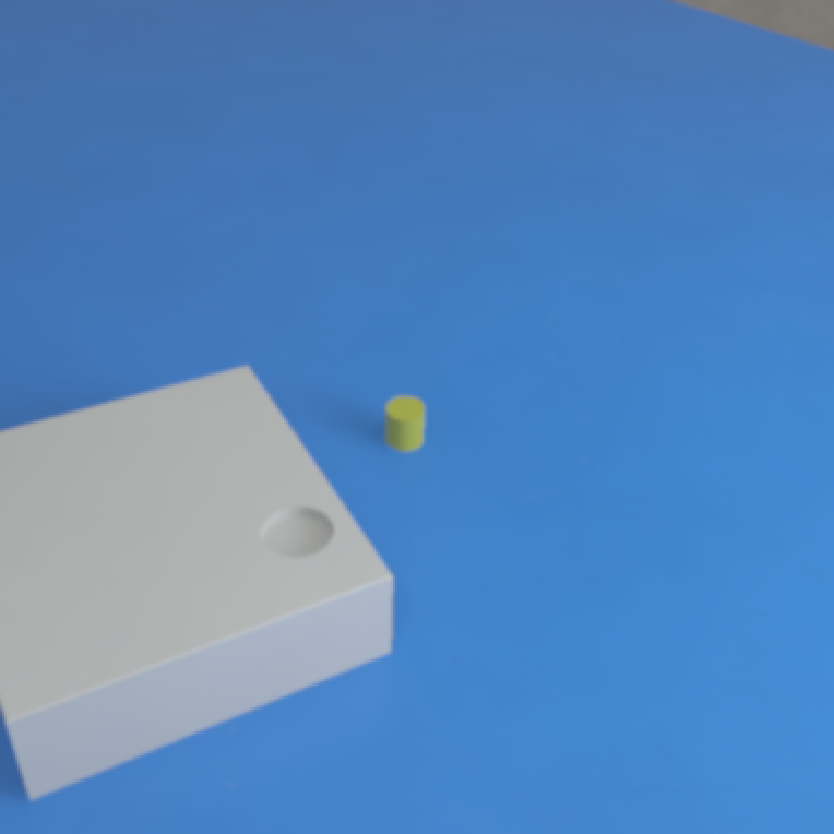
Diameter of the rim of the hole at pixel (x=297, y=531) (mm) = 21 mm
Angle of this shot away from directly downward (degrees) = 51 deg
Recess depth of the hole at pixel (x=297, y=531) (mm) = 4 mm
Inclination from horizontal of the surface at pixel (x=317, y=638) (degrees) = 90 deg
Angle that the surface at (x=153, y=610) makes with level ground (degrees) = 0 deg
